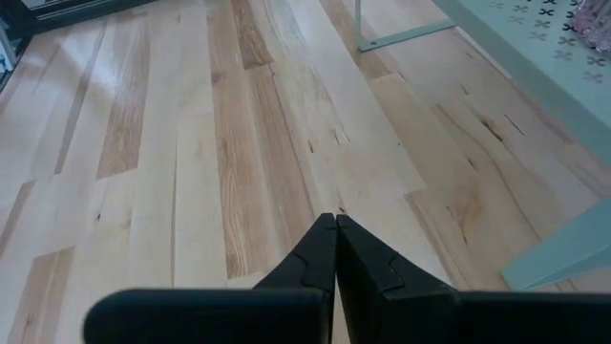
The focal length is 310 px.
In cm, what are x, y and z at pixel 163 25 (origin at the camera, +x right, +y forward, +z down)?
(-22.7, 49.2, -23.5)

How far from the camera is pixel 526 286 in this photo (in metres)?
0.192

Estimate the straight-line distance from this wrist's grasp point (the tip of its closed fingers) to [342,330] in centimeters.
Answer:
12.6

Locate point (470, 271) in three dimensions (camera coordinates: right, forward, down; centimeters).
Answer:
(11.1, 20.9, 6.7)

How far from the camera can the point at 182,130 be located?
340mm

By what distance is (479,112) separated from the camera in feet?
0.940

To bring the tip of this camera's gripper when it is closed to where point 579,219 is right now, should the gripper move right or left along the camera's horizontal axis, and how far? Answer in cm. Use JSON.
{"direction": "right", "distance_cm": 11.6}

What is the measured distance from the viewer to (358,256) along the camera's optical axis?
2.88 inches

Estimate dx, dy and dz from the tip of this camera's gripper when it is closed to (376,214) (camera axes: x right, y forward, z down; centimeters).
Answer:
(4.5, 13.6, 1.4)

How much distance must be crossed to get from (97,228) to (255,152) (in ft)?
0.521

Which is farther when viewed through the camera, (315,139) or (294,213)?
(315,139)

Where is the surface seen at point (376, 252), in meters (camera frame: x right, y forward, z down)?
(0.017, 0.075, 0.019)

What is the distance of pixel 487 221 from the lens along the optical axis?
22.7 centimetres

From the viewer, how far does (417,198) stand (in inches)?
9.73

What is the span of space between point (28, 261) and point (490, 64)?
0.478 meters

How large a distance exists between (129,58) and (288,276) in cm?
50.0

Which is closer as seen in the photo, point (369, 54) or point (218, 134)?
point (218, 134)

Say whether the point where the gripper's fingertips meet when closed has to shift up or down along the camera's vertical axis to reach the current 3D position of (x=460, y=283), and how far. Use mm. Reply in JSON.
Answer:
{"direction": "down", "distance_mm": 55}

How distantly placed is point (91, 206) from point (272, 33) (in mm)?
303

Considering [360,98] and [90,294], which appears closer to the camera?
[90,294]

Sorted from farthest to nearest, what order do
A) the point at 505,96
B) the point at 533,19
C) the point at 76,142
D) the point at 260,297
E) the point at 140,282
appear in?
the point at 76,142
the point at 505,96
the point at 140,282
the point at 533,19
the point at 260,297

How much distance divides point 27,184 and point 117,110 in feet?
0.404

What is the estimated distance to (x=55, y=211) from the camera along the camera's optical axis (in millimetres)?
302

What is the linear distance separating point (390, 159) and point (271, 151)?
0.112 m

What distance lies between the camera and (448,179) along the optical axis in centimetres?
25.2

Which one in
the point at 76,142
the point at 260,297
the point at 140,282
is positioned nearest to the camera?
the point at 260,297

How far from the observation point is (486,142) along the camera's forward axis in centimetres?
26.6
